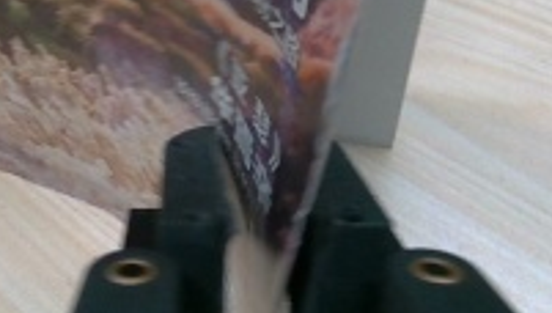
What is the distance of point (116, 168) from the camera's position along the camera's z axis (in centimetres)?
15.1

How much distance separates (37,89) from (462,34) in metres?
0.16

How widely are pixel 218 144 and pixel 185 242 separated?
24 millimetres

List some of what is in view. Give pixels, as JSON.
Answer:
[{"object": "curled cover", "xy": [67, 15]}]

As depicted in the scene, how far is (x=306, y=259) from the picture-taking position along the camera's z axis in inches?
3.28

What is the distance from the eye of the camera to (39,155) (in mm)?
163

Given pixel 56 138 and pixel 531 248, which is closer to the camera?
pixel 56 138

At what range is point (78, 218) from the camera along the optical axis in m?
0.17

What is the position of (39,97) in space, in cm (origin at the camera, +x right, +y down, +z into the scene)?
(-5.4, -1.3, 13.0)

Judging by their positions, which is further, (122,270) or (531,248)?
(531,248)

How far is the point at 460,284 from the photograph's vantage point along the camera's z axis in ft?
0.24

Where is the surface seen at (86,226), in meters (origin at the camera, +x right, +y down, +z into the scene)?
(-0.057, 0.021, 0.173)

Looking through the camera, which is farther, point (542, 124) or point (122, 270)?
point (542, 124)

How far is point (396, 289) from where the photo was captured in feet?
0.24

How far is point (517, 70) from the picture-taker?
214 millimetres

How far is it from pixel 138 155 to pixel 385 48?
0.07 metres

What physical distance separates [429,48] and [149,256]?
17.1 centimetres

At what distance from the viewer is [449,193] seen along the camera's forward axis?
183 millimetres
